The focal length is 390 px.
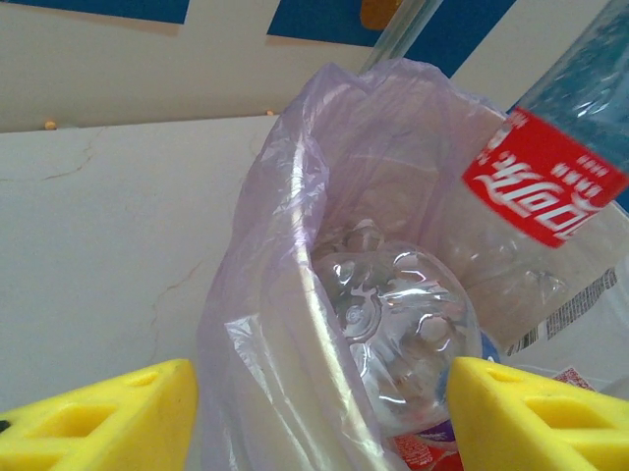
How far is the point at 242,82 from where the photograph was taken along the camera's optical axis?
0.58 meters

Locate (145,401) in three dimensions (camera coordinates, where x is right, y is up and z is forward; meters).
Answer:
(-0.031, -0.031, 0.070)

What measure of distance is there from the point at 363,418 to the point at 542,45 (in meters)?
0.66

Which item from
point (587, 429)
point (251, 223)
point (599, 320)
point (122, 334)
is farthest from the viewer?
point (122, 334)

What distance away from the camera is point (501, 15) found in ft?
1.91

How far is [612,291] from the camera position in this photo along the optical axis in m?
0.22

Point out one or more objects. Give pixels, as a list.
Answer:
- red-labelled bottle (541, 186)

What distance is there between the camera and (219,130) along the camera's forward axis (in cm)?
56.6

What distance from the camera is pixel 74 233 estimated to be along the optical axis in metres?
0.38

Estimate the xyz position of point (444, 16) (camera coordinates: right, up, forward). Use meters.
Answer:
(0.216, 0.364, 0.637)

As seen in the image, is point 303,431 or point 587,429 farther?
point 303,431

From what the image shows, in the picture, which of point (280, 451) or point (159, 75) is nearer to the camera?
point (280, 451)

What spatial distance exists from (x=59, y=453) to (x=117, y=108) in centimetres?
51.6

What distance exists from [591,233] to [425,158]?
0.11m

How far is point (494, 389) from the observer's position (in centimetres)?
7.2

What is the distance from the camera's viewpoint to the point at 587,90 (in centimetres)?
16.7

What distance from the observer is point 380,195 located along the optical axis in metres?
0.27

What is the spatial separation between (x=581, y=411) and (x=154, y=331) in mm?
357
